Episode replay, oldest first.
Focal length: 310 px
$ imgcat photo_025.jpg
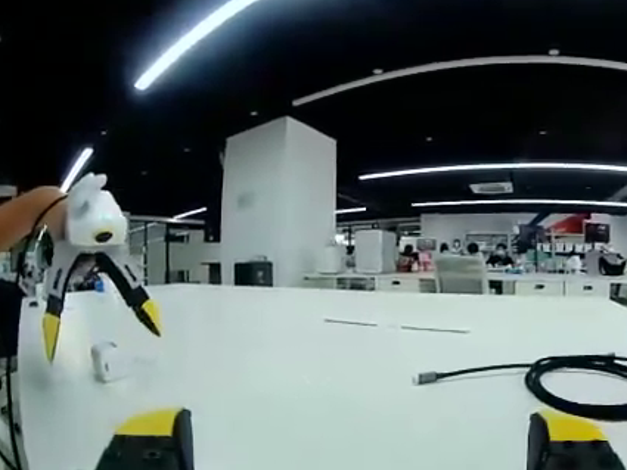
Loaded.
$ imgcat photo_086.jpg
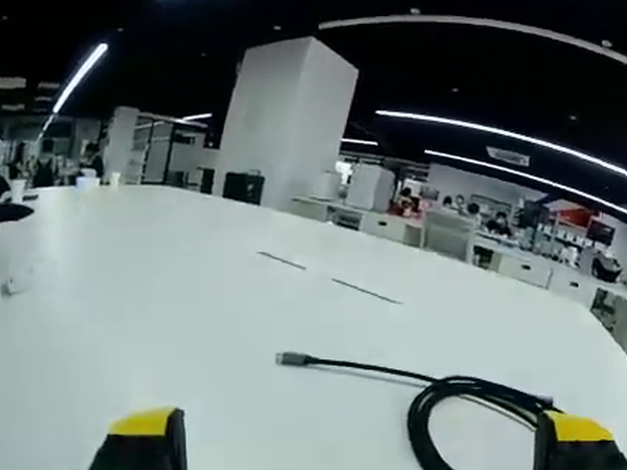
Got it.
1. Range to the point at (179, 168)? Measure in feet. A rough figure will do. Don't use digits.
Nineteen feet.
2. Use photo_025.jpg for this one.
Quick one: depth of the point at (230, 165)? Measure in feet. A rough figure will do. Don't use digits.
Thirteen feet.
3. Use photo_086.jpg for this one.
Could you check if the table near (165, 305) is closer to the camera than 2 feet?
Yes.
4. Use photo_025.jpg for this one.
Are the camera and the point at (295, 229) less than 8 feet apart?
No.
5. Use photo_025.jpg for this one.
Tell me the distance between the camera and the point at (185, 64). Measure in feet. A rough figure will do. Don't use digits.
Eight feet.
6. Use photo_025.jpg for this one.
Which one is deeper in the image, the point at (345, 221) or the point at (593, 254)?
The point at (345, 221).
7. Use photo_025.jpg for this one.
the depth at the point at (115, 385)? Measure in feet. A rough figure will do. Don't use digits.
One foot.
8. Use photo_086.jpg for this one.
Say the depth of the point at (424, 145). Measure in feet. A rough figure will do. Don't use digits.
Seventeen feet.
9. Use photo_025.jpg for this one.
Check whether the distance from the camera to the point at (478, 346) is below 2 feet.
Yes.
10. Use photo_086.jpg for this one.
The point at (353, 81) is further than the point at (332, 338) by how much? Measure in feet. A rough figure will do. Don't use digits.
Eleven feet.
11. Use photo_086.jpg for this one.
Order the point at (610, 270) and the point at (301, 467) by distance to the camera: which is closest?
The point at (301, 467).
